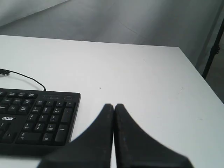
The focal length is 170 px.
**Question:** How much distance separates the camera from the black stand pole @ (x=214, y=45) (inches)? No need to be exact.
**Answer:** Roughly 36 in.

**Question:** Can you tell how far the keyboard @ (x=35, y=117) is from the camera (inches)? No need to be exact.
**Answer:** Depth: 12 in.

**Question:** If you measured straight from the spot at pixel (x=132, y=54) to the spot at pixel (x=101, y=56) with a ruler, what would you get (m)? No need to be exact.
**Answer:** 0.12 m or so.

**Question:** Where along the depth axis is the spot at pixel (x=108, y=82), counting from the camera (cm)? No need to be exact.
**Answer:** 46 cm, roughly.

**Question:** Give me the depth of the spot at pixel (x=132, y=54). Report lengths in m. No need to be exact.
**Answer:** Estimated at 0.62 m.

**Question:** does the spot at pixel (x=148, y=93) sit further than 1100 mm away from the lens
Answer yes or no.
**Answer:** no

